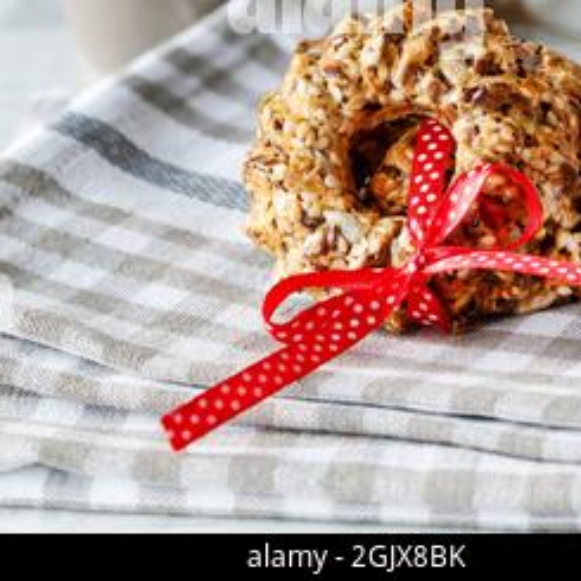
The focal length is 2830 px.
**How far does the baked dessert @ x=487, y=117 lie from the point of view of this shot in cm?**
57.2 centimeters

